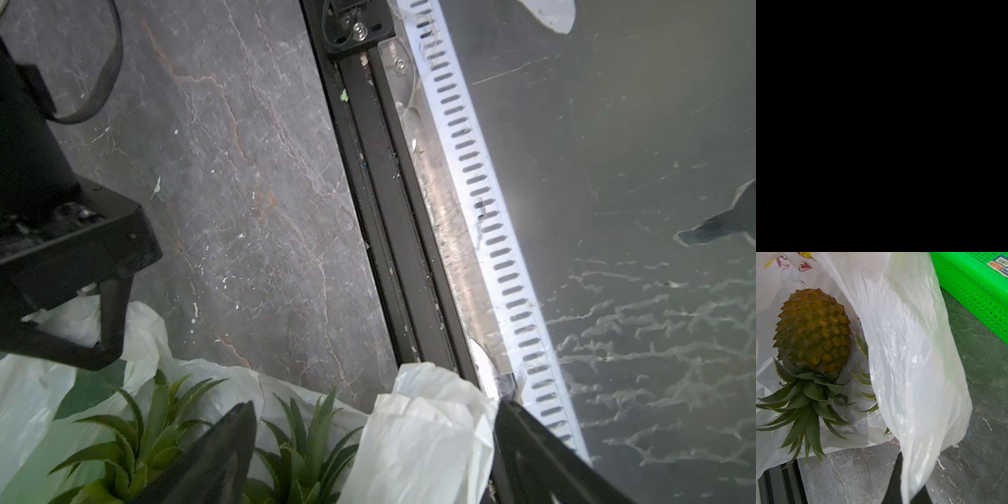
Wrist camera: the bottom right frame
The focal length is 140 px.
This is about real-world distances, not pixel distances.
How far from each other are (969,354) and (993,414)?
0.086 m

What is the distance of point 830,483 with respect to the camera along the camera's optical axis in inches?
8.25

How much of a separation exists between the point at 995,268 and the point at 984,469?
0.992ft

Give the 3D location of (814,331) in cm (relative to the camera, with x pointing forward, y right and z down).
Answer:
(18.0, -7.6, -5.1)

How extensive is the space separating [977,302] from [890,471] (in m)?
0.240

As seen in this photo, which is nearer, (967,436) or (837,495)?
(967,436)

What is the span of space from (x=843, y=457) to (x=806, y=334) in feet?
0.523

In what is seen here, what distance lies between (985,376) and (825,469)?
25.8 centimetres

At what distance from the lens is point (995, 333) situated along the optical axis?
0.177 meters

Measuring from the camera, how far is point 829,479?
8.36 inches

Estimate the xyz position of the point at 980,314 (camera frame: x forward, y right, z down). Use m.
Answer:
(0.185, 0.145, -0.087)

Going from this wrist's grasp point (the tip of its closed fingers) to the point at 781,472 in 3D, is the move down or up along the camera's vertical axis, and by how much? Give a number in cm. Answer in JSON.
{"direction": "down", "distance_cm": 8.6}

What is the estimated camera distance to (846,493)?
0.196 m

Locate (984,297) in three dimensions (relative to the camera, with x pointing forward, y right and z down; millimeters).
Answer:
(154, 127, -93)

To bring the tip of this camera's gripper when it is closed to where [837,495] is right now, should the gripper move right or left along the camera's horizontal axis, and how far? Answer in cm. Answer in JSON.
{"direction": "left", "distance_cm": 7.4}

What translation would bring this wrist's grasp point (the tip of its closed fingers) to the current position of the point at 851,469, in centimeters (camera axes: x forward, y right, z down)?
(11.1, -5.8, 6.7)

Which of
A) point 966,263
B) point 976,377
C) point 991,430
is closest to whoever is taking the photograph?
point 966,263

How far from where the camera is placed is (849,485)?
0.198 meters

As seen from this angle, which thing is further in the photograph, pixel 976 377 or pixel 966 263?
pixel 976 377

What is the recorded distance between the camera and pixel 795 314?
175 millimetres

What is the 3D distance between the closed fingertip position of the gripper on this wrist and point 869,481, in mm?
126

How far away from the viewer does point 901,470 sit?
73 mm

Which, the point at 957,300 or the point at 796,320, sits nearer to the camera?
the point at 796,320

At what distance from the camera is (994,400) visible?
0.524ft

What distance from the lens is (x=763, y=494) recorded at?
0.799 feet

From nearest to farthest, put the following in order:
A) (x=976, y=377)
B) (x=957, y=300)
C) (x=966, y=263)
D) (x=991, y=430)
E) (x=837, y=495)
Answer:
(x=966, y=263)
(x=991, y=430)
(x=976, y=377)
(x=837, y=495)
(x=957, y=300)

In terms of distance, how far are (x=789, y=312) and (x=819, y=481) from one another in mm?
209
